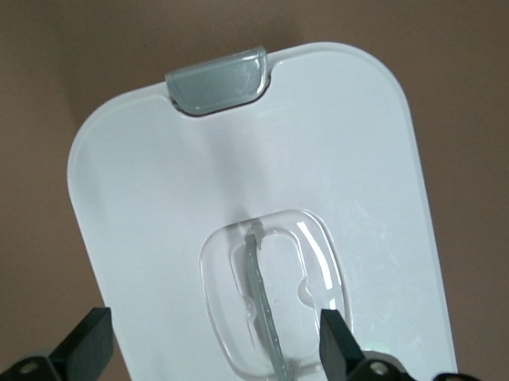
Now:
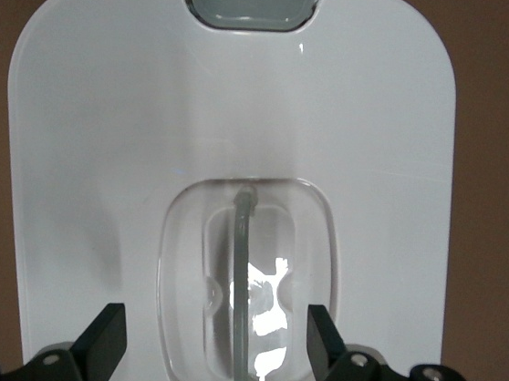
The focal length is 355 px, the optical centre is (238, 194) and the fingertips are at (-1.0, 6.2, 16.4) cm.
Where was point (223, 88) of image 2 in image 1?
[216, 158]
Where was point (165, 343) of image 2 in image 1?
[223, 347]
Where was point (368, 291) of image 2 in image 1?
[370, 279]
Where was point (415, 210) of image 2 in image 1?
[393, 207]
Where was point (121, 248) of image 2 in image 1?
[176, 288]
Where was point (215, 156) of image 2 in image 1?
[225, 208]
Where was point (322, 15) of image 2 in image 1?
[276, 80]
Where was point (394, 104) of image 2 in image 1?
[353, 130]
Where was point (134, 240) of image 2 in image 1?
[183, 280]
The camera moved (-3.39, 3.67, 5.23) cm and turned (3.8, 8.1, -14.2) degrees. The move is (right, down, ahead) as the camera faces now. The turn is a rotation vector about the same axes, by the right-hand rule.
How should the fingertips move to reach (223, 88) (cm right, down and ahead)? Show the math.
In image 1: (216, 158)
Lens distortion: small
Without the rotation = (216, 158) rotated by (-3.8, -8.1, 14.2) degrees = (172, 170)
Disparity in y = 170 - 88 = 82 px
Pixels from centre = 170 - 194 = -24 px
Depth = (focal length × move down - pixels from centre × move ahead) / disparity = (355 × 3.67 - (-24) × 5.23) / 82 = (1302.85 - (-125.52)) / 82 = 1428.37 / 82 = 17.4 cm
Right of the camera = (x - centre x) × depth / focal length = (223 - 238) × 17.4 / 355 = -0.7 cm
Down from the camera = (y - centre y) × depth / focal length = (88 - 194) × 17.4 / 355 = -5.2 cm
From the fingertips = (right, down, depth) - fingertips = (-0.7, -5.2, 17.4) - (-1.0, 6.2, 16.4) = (0.3, -11.4, 1.0) cm
Between the fingers? no
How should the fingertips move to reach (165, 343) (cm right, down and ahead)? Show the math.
In image 1: (223, 347)
Lens distortion: small
Without the rotation = (223, 347) rotated by (-3.8, -8.1, 14.2) degrees = (129, 364)
Disparity in x = 129 - 165 = -36 px
Pixels from centre = 129 - 238 = -109 px
Depth = (focal length × move right - pixels from centre × move ahead) / disparity = (355 × (-3.39) - (-109) × 5.23) / (-36) = (-1203.45 - (-570.07)) / (-36) = -633.38 / (-36) = 17.6 cm
Right of the camera = (x - centre x) × depth / focal length = (165 - 238) × 17.6 / 355 = -3.6 cm
Down from the camera = (y - centre y) × depth / focal length = (343 - 194) × 17.6 / 355 = 7.4 cm
From the fingertips = (right, down, depth) - fingertips = (-3.6, 7.4, 17.6) - (-1.0, 6.2, 16.4) = (-2.6, 1.2, 1.2) cm
Between the fingers? maybe
